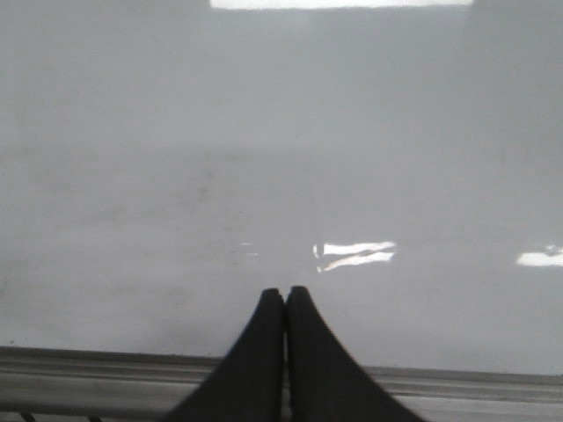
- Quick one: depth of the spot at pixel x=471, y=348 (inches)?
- approximately 6.0 in
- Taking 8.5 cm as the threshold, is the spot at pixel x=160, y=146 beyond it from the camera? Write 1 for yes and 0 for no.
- 1
